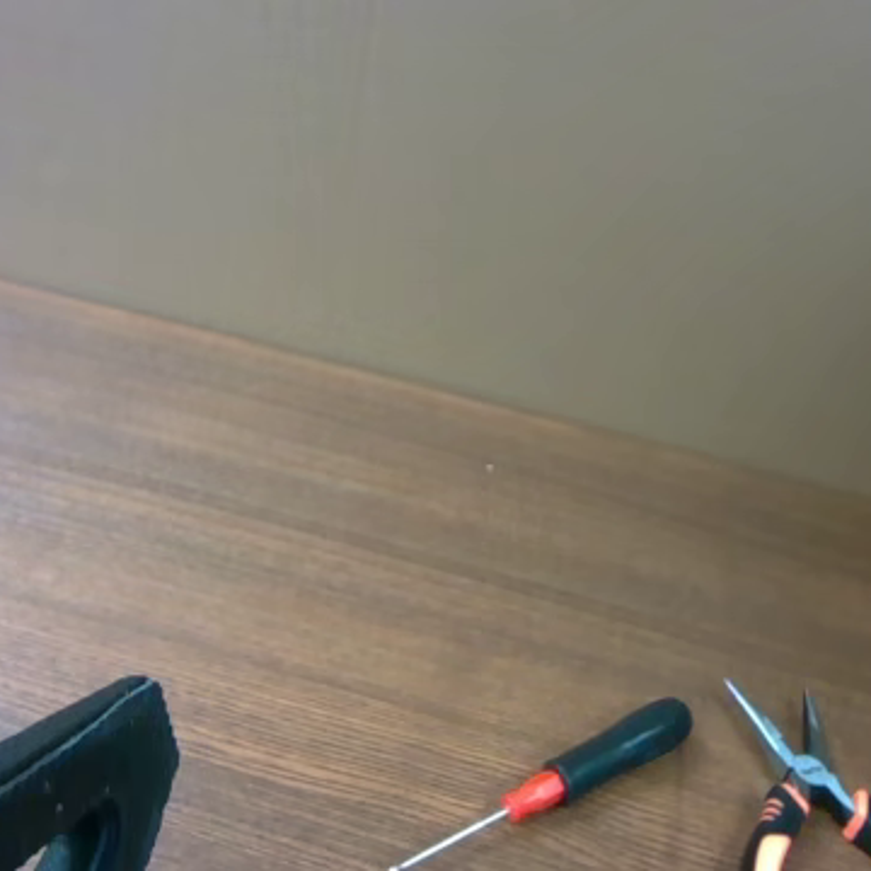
Which image direction, left or right, takes a centred tool toward the red-handled pliers @ (809, 787)? Format: JSON Answer: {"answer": "right"}
Suppose the screwdriver @ (652, 729) is dragged straight away from the red-handled pliers @ (809, 787). Which way does it move in the camera's view, left or right? Format: JSON Answer: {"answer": "left"}
Splitting the image down the middle, would the right piece hold more or less of the screwdriver @ (652, 729) than the left piece? Format: JSON Answer: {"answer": "more"}
